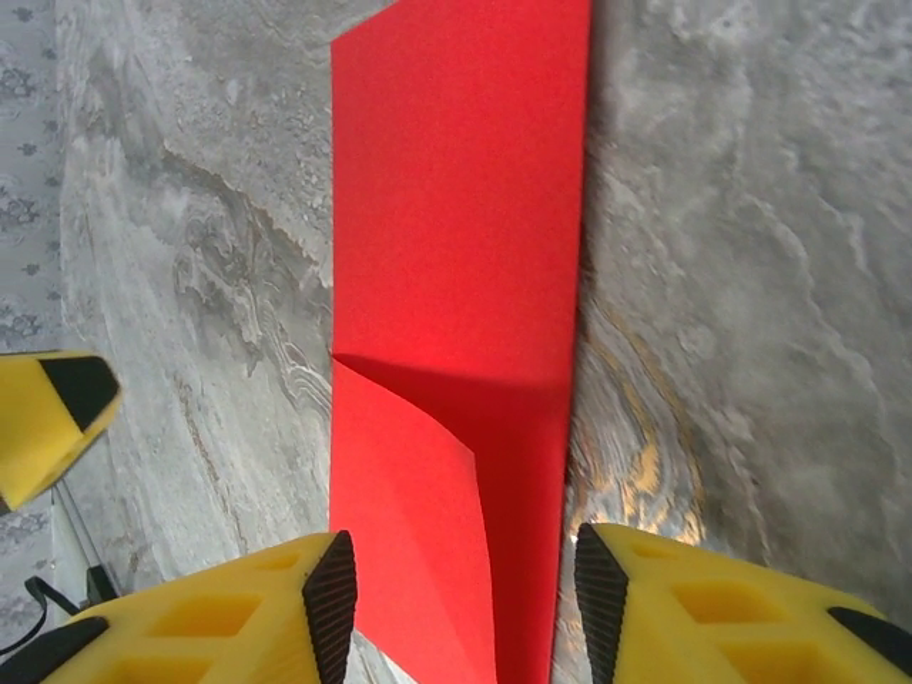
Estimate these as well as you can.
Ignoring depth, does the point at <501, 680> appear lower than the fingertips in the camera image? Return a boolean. True.
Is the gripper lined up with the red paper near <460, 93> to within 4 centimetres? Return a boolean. False
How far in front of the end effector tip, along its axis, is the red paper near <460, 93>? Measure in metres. It's 0.077 metres.
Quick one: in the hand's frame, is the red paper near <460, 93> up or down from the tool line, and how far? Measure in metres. Shift 0.069 metres up.
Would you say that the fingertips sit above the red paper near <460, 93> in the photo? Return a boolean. False.
